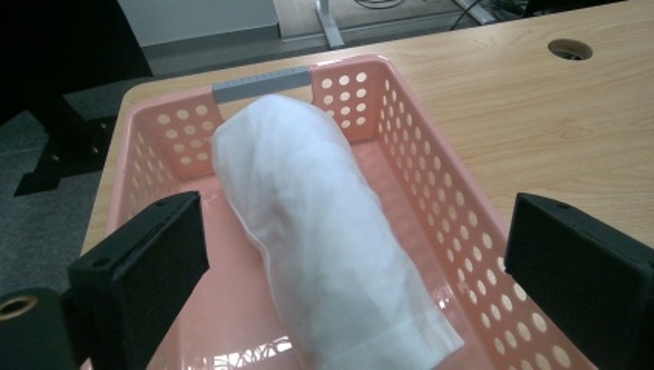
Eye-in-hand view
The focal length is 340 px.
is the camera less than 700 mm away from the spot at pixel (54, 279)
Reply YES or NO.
NO
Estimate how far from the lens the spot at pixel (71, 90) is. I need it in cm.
115.2 cm
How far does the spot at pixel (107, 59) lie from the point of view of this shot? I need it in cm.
110.3 cm
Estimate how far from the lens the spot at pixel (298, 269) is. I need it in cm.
17.2 cm
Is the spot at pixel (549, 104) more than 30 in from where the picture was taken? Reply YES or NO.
NO
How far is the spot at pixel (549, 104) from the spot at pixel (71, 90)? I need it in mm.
1400 mm
